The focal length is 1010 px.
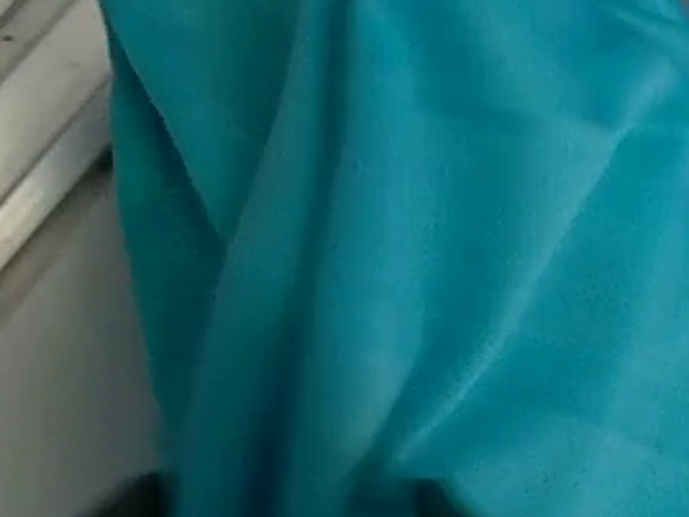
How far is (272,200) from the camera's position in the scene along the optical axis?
14.3 centimetres

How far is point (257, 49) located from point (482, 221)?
50mm

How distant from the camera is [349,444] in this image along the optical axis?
133mm

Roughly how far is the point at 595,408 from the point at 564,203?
0.04m

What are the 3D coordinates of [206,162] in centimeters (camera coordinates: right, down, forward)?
(-2.3, -1.5, 16.8)

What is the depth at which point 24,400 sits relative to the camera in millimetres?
195

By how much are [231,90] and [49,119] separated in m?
0.05

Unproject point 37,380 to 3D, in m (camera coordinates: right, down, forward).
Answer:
(-0.061, 0.024, 0.196)

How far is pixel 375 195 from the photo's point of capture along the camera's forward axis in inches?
5.66

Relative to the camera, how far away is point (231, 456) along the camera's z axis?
5.14 inches

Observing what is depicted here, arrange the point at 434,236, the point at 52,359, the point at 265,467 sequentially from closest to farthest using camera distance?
1. the point at 265,467
2. the point at 434,236
3. the point at 52,359

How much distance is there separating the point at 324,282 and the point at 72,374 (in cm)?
8.3

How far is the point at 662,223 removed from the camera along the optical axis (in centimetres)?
19.4

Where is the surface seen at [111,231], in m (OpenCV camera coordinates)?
(-0.047, -0.005, 0.205)

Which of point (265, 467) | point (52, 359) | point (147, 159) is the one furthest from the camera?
point (52, 359)

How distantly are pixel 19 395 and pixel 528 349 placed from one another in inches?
3.88

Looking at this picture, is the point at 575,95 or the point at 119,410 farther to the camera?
the point at 119,410

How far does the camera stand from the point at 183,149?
0.17m

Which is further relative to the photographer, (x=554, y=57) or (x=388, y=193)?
(x=554, y=57)

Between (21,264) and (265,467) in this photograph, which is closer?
(265,467)

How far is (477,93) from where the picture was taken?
16.5 centimetres

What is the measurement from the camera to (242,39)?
6.99 inches

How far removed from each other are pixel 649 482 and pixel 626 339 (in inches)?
1.11
